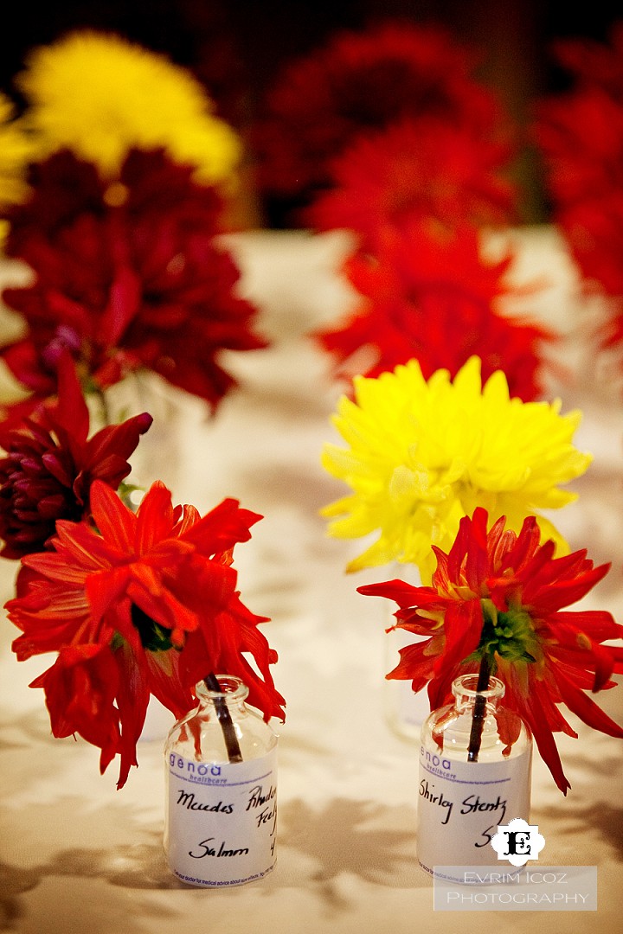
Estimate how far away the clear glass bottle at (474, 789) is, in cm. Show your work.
Opposite edges: (474, 674), (466, 867)
Actual size ≈ 7.1 cm
Apparent size = √((474 − 466)² + (867 − 674)²) = 193 px
Focal length ≈ 2350 px
Distance = focal length × actual size ÷ apparent size = 2350 × 7.1 ÷ 193 = 86.5 cm
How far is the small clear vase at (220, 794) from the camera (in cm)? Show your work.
Opposite edges: (220, 675), (220, 887)
Actual size ≈ 7.7 cm
Apparent size = 887 − 675 = 212 px
Distance = focal length × actual size ÷ apparent size = 2350 × 7.7 ÷ 212 = 85.4 cm
